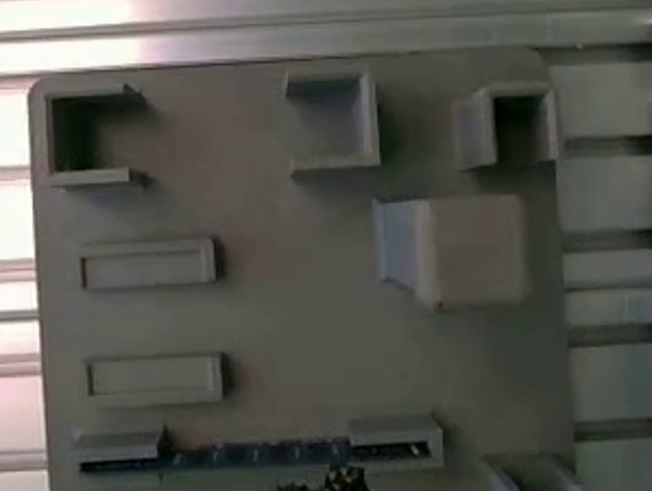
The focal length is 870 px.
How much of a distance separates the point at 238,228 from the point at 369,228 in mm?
54

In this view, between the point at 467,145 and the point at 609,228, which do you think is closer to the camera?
the point at 467,145

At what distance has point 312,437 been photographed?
363mm

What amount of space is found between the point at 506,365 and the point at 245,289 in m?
0.113

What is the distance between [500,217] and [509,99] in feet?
0.388

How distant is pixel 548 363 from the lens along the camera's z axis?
1.215ft

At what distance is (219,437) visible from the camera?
1.181 ft

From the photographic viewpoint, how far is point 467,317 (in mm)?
367

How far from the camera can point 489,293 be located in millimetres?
224

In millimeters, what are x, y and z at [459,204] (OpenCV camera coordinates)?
(34, -11, 224)

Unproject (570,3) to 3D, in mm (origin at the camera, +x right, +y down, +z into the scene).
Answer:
(104, -104, 371)

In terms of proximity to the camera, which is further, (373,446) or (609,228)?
(609,228)

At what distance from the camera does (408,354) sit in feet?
1.198

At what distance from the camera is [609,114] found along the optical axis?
374 mm

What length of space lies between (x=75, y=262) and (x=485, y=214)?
0.185m

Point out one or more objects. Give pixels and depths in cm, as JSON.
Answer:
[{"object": "grey tray", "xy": [219, 175], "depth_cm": 35.7}]

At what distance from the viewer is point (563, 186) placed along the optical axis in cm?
37.4
